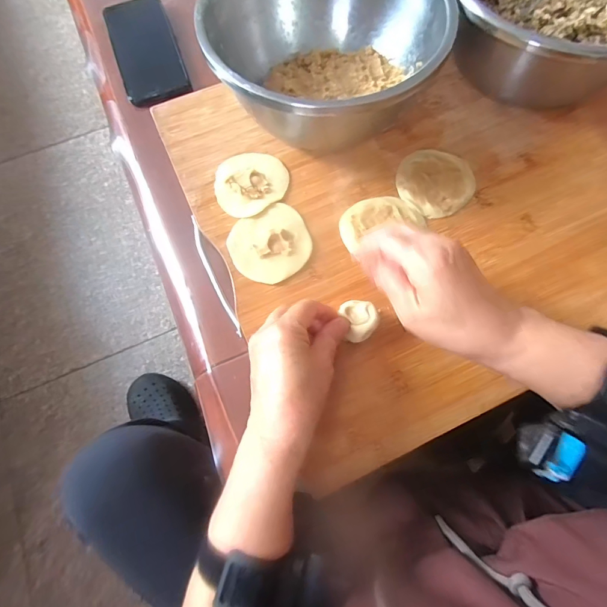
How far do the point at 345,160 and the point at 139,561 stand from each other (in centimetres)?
42.4

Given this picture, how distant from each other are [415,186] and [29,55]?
1.265 metres

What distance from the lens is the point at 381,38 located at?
444 millimetres

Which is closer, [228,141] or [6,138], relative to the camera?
[228,141]

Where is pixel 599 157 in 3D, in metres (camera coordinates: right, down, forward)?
(0.313, -0.154, 0.405)

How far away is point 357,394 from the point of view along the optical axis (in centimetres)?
33.5

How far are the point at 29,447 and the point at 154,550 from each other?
595 mm

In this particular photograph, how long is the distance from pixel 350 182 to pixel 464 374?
0.221 m

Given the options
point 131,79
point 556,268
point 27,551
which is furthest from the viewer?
point 27,551

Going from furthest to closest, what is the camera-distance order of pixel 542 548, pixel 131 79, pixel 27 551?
pixel 27 551
pixel 131 79
pixel 542 548

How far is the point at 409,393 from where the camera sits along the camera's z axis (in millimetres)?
334

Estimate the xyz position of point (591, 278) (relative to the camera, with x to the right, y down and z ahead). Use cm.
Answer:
(27.4, -2.4, 36.3)

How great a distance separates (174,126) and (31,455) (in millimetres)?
703

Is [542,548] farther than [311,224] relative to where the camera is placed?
No

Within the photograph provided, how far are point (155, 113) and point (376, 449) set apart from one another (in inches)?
16.78

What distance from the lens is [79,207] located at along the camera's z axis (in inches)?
37.59

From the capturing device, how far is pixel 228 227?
398 mm

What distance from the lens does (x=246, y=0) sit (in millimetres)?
362

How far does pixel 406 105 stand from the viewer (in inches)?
17.39

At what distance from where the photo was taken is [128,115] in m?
0.473

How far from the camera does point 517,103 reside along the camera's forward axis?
0.432 m

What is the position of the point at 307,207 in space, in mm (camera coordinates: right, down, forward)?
(4, -97, 400)
